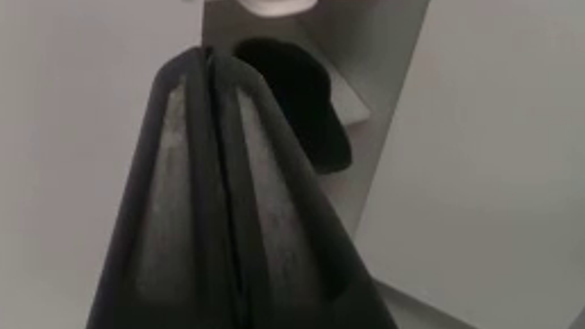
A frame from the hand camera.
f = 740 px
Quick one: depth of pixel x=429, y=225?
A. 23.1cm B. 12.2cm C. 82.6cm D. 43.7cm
C
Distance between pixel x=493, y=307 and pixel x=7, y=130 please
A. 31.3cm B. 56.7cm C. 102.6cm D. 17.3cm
B
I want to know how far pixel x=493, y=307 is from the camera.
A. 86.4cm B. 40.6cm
A
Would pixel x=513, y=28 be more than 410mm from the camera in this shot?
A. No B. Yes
B
